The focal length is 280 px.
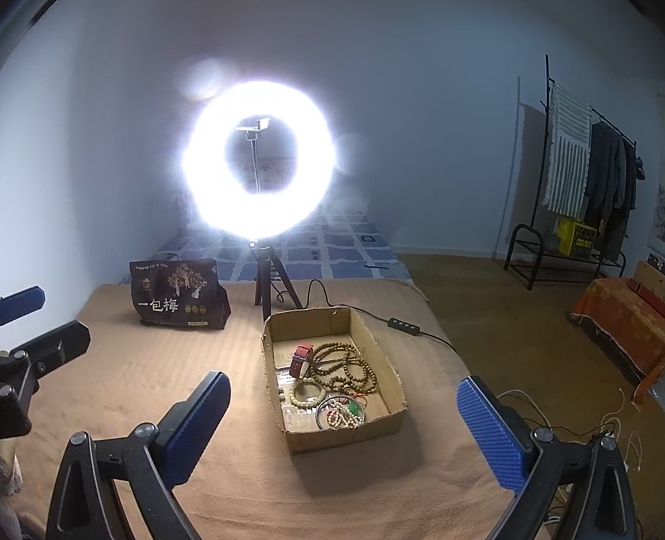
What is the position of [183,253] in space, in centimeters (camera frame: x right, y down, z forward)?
(-60.0, -7.8, 99.4)

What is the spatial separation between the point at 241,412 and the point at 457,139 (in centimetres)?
196.8

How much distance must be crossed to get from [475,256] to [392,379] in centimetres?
196.4

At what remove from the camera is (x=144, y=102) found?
29.79 inches

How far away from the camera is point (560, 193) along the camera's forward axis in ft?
4.458

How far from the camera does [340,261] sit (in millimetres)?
935

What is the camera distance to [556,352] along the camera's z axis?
932mm

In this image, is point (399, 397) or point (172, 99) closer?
point (399, 397)

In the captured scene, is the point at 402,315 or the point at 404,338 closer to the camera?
the point at 404,338

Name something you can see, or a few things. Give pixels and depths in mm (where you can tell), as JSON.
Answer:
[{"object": "red-strap watch", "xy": [303, 360], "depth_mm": 397}, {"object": "small tripod", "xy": [265, 277], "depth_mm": 538}, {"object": "shallow cardboard box", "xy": [386, 366], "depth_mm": 392}, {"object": "long brown bead necklace", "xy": [352, 366]}, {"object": "switch", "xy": [404, 326], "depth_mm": 560}, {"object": "dark snack bag", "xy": [178, 300], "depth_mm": 527}]

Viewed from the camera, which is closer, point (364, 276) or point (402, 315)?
point (402, 315)

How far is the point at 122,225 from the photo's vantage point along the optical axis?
78.0 cm

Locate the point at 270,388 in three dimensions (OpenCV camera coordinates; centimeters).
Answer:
(-8.7, 16.4, 35.0)

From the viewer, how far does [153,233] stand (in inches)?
39.50

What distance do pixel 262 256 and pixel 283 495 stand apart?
42.3cm

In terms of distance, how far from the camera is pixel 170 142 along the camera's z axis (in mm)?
1047

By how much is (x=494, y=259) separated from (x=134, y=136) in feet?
8.078

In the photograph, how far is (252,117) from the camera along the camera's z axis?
0.411 metres
